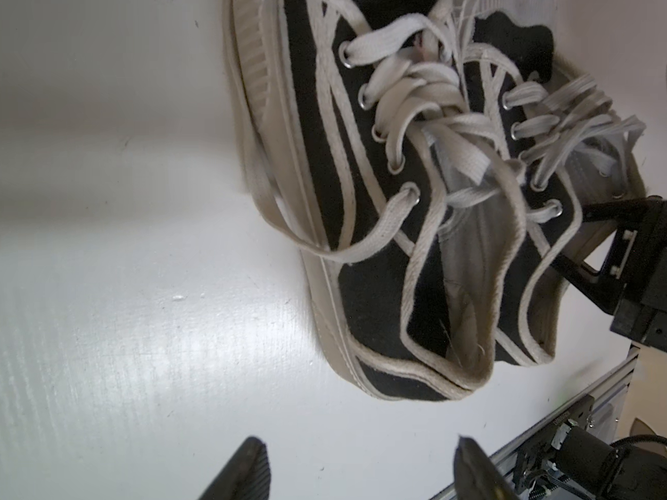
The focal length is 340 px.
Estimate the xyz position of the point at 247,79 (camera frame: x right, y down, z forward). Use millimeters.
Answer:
(-34, -64, 144)

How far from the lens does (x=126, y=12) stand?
5.18 inches

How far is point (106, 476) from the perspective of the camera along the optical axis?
165 mm

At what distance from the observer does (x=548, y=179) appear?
0.189m

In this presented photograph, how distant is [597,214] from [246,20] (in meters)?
0.226

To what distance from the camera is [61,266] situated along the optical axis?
13.9cm

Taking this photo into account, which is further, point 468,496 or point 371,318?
point 371,318

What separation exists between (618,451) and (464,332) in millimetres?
416

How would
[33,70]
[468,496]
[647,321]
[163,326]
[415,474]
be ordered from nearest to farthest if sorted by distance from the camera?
[468,496] → [33,70] → [163,326] → [647,321] → [415,474]

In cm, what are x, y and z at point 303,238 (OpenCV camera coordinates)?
(-1.2, -0.4, 14.5)

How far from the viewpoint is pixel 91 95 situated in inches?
5.19

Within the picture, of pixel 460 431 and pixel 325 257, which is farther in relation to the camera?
pixel 460 431

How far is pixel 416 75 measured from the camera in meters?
0.133

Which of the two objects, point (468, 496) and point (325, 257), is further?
point (325, 257)

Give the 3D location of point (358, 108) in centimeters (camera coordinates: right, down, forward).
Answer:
(1.0, -5.0, 13.2)

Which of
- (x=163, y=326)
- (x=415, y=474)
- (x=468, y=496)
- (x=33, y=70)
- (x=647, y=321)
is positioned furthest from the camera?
(x=415, y=474)

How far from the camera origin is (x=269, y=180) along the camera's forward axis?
0.164m

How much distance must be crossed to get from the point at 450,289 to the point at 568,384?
15.52 inches

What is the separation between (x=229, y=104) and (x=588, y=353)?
54.0cm

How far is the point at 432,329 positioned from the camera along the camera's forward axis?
17.3 cm

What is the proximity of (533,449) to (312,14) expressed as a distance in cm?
50.6

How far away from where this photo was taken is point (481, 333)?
167 mm

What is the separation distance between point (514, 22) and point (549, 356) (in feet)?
0.619
